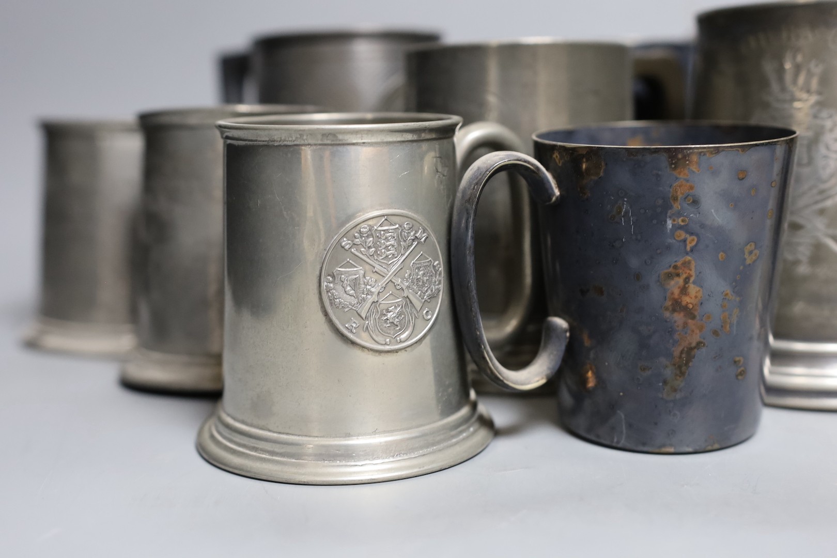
Input: Tell me which of the tarnished silver beaker located at (88,237) and the plated trophy mug located at (343,298) sits nearer to the lens.
Output: The plated trophy mug.
Input: What depth does the camera see the dark metal mug located at (649,275) at? Use m.
Output: 0.554 m.
Input: If you stretched a string from the flared tankard base located at (343,450) straight to the embossed medallion located at (383,280), how long would it be? Use m.
Output: 0.058 m.
